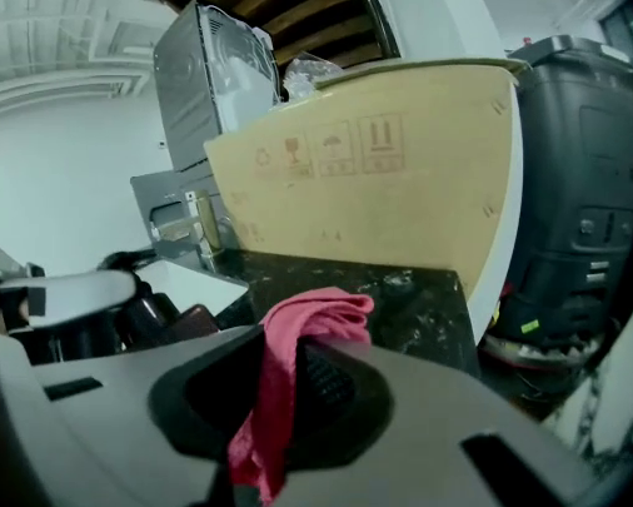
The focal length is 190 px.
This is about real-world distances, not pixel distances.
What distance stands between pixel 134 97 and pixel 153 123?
440 mm

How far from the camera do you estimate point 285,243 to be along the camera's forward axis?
14.55 inches

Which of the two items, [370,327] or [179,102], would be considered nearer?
[370,327]

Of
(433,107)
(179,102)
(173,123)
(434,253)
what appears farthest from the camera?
(173,123)

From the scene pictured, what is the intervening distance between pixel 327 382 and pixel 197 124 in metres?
0.976

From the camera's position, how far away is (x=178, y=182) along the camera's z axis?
0.845 metres

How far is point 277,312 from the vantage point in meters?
0.105

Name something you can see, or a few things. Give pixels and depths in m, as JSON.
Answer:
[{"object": "crumpled pink cloth", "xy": [309, 317], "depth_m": 0.102}]

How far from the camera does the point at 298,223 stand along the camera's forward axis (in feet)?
1.074

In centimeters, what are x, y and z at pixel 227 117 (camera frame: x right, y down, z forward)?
(-34.4, -55.6, 59.4)

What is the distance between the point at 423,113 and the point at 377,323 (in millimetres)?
233

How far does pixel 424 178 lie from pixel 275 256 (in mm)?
296

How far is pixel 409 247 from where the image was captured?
27.3 centimetres

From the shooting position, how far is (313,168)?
0.839ft

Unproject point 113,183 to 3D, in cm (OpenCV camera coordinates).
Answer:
(-213.2, -72.3, 121.3)

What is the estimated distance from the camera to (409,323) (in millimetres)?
193

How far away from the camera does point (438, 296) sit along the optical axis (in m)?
0.221

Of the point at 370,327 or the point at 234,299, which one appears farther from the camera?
the point at 234,299
